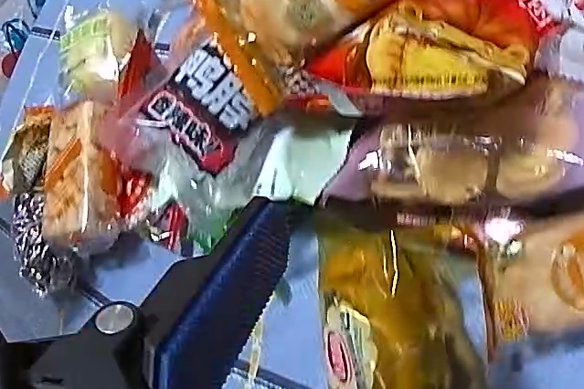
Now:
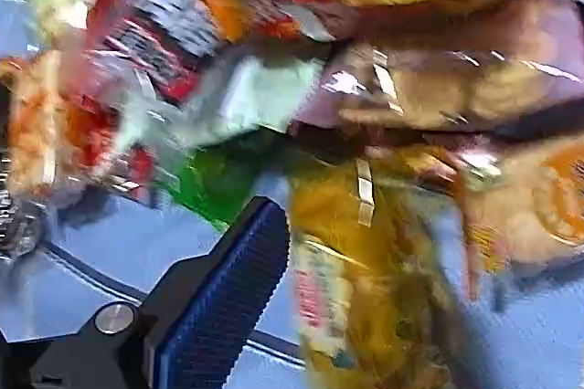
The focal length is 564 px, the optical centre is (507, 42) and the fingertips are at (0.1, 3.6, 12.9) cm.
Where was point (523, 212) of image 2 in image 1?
[542, 286]
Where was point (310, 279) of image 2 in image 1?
[338, 339]
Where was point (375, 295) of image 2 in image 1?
[400, 356]
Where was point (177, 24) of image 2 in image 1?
[212, 96]
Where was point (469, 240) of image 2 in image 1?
[490, 309]
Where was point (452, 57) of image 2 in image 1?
[476, 140]
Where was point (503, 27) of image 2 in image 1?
[525, 109]
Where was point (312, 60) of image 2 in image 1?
[343, 131]
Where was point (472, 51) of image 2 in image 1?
[495, 135]
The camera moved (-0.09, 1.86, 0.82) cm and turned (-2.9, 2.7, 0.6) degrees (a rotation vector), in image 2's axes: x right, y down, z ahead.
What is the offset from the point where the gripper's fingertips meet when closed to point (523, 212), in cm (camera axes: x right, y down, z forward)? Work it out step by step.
In image 1: (542, 286)
Lens distortion: too large to triangulate
Depth by eye ≈ 17.1 cm
Right of the camera = (x - centre x) * depth / focal length = (523 - 507) * 17.1 / 564 = 0.5 cm
Down from the camera = (y - centre y) * depth / focal length = (212 - 42) * 17.1 / 564 = 5.2 cm
From the fingertips = (right, down, depth) - fingertips = (0.5, 5.2, 17.1) - (0.1, 3.6, 12.9) = (0.4, 1.6, 4.2) cm
Would closing now pinch that exact spot? no
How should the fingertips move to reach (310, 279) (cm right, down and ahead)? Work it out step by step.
In image 1: (338, 339)
Lens distortion: too large to triangulate
Depth by eye ≈ 16.8 cm
Right of the camera ≈ -6.6 cm
Down from the camera ≈ 7.9 cm
From the fingertips = (right, down, depth) - fingertips = (-6.6, 7.9, 16.8) - (0.1, 3.6, 12.9) = (-6.7, 4.3, 3.9) cm
Would closing now pinch that exact spot? no
